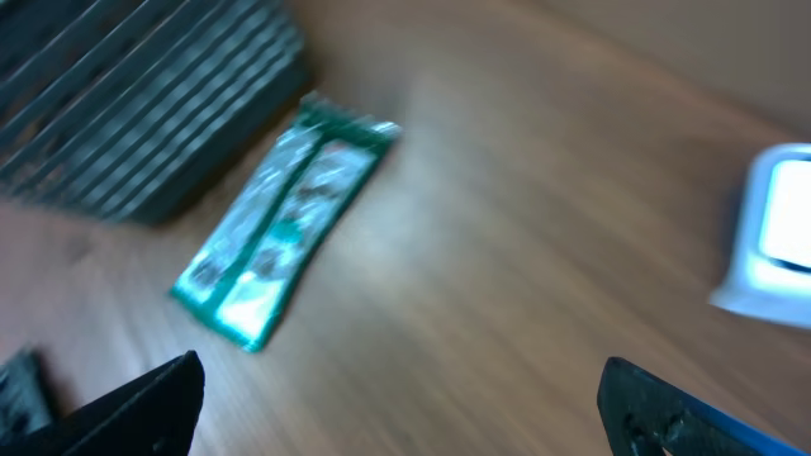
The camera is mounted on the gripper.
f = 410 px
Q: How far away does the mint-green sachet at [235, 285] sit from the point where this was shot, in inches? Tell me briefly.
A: The mint-green sachet at [235, 285] lies at roughly 17.8 in from the camera.
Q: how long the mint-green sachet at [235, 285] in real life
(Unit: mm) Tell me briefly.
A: Measured along its longest side, the mint-green sachet at [235, 285] is about 291 mm.
